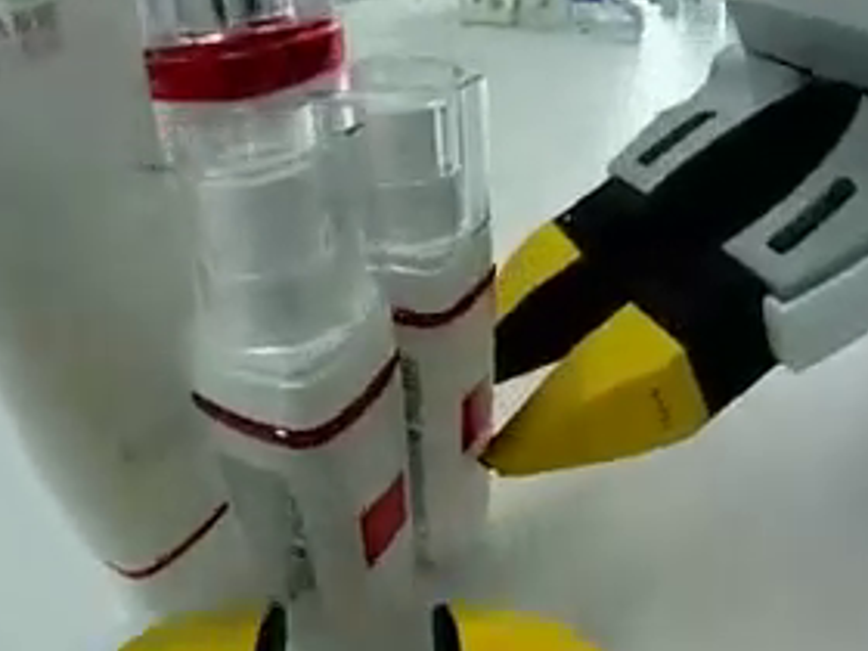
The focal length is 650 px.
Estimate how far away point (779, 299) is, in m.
0.105
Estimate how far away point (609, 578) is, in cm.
15.0
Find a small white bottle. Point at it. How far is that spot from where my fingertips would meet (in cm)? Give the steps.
Where the fingertips would meet: pixel (332, 551), depth ≈ 12.4 cm
Small white bottle: pixel (299, 401), depth ≈ 9.4 cm
Ahead = object depth - fingertip depth = 9.4 - 12.4 = -3.0 cm
Right of the fingertips ≈ -0.4 cm
Down from the fingertips ≈ -3.6 cm
Distance = sqrt(ahead^2 + right^2 + down^2) = sqrt((-3.0)^2 + (-0.4)^2 + (-3.6)^2) = 4.7 cm
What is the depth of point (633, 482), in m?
0.175
